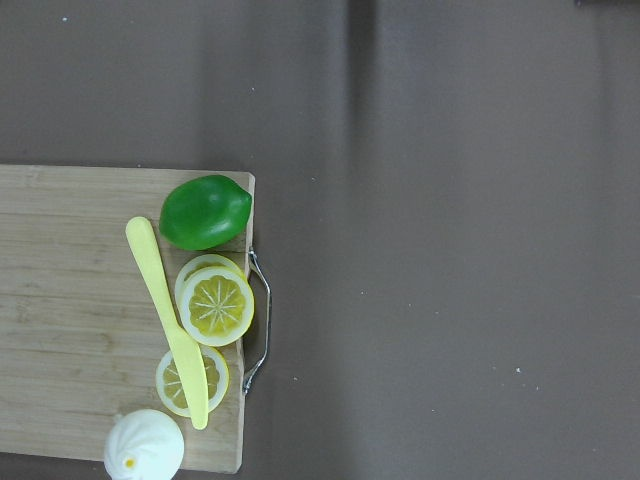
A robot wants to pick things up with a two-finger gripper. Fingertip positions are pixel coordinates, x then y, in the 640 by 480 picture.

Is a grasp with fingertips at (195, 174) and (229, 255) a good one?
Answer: Yes

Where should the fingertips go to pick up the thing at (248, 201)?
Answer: [[191, 174], [230, 257]]

